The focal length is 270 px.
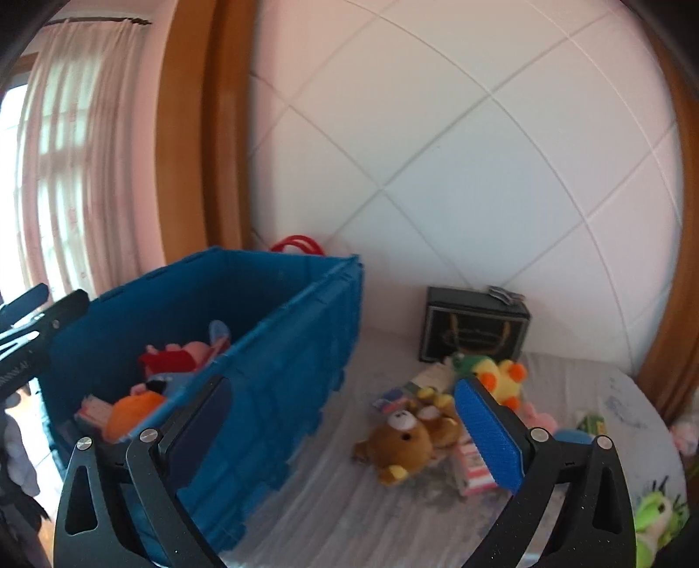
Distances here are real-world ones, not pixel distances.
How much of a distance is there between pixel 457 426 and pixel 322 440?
24.8 cm

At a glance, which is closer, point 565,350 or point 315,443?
point 315,443

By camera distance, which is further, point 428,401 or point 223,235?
point 223,235

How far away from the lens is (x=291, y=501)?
33.8cm

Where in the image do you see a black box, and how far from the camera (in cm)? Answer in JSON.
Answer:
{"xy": [473, 326], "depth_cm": 60.9}

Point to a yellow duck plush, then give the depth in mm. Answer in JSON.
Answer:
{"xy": [502, 380], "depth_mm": 495}

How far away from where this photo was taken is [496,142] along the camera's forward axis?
0.542m

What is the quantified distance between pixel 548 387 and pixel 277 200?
40.37 inches

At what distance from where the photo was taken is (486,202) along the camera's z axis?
2.054 feet

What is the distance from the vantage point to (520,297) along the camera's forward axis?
2.043ft

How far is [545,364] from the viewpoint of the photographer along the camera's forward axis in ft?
2.082

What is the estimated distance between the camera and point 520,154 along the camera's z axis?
1.729 feet

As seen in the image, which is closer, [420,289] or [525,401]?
[525,401]

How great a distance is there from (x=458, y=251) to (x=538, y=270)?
25.1 cm

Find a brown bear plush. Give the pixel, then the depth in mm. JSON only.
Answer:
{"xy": [402, 441], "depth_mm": 370}

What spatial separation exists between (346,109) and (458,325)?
2.243ft

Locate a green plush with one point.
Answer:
(655, 520)

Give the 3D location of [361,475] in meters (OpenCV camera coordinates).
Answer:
(0.027, 0.301, 0.390)

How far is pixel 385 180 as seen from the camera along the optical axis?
2.342ft

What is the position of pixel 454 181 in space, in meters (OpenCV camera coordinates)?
(0.294, -0.315, 0.638)

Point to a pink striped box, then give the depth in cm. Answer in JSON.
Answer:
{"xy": [470, 470], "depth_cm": 33.0}

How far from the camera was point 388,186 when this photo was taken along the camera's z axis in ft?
2.357
